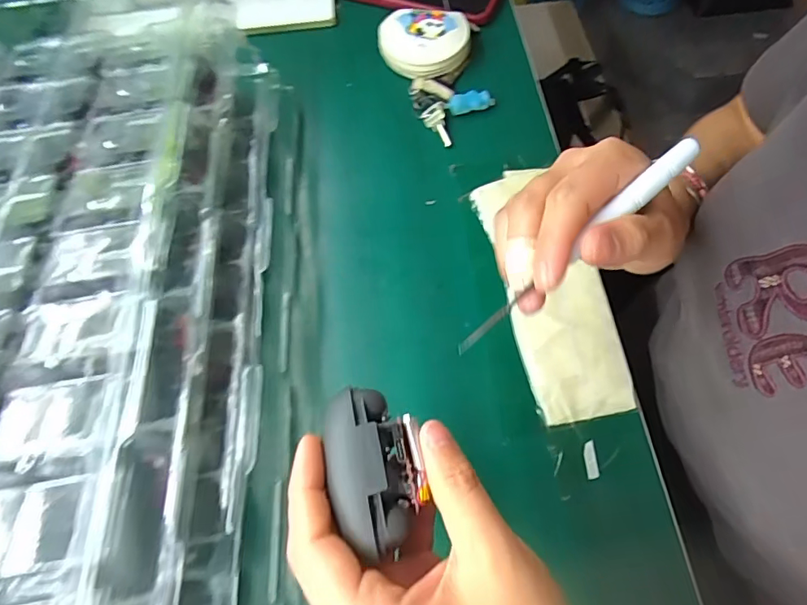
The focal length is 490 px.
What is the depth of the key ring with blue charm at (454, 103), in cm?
43.3
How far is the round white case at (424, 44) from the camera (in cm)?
46.4
